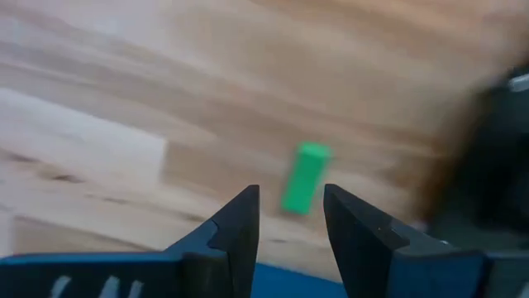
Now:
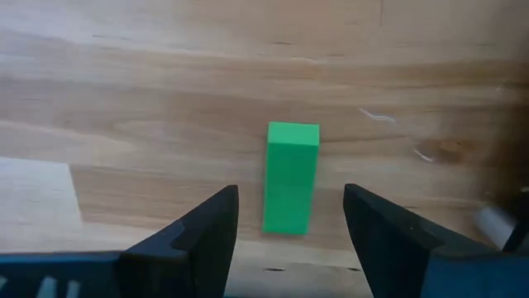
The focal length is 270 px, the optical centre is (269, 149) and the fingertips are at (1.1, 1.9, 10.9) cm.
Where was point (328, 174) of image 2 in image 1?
[327, 178]
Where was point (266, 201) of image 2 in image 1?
[286, 190]
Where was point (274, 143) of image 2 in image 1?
[299, 153]
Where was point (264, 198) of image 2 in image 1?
[285, 187]
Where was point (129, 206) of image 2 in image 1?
[199, 177]
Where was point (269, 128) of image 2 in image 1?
[299, 143]
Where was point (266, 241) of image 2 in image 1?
[281, 219]
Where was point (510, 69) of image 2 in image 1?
[430, 140]
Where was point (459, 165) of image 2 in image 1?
[402, 188]
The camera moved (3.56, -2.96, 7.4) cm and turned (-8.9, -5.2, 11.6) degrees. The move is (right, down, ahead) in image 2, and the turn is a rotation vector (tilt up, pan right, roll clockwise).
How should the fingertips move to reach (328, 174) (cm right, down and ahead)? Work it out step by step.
In image 1: (327, 178)
Lens distortion: small
Without the rotation = (327, 178) rotated by (8.9, 5.2, -11.6) degrees = (354, 121)
Disparity in y = 121 - 174 = -53 px
Pixels from centre = 121 - 149 = -28 px
Depth = (focal length × move down - pixels from centre × move ahead) / disparity = (270 × (-2.96) - (-28) × 7.4) / (-53) = (-799.2 - (-207.2)) / (-53) = -592 / (-53) = 11.2 cm
Right of the camera = (x - centre x) × depth / focal length = (328 - 269) × 11.2 / 270 = 2.4 cm
Down from the camera = (y - centre y) × depth / focal length = (174 - 149) × 11.2 / 270 = 1.0 cm
Offset = (right, down, depth) - fingertips = (2.4, 1.0, 11.2) - (1.1, 1.9, 10.9) = (1.3, -0.9, 0.3) cm
Is that point where the fingertips would close? maybe
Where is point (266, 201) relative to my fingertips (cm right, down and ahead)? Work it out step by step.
In image 1: (286, 190)
Lens distortion: small
Without the rotation = (286, 190) rotated by (8.9, 5.2, -11.6) degrees = (314, 141)
Disparity in y = 141 - 201 = -60 px
Pixels from centre = 141 - 149 = -8 px
Depth = (focal length × move down - pixels from centre × move ahead) / disparity = (270 × (-2.96) - (-8) × 7.4) / (-60) = (-799.2 - (-59.2)) / (-60) = -740 / (-60) = 12.3 cm
Right of the camera = (x - centre x) × depth / focal length = (266 - 269) × 12.3 / 270 = -0.1 cm
Down from the camera = (y - centre y) × depth / focal length = (201 - 149) × 12.3 / 270 = 2.4 cm
Offset = (right, down, depth) - fingertips = (-0.1, 2.4, 12.3) - (1.1, 1.9, 10.9) = (-1.2, 0.5, 1.4) cm
Is that point where the fingertips would close? maybe
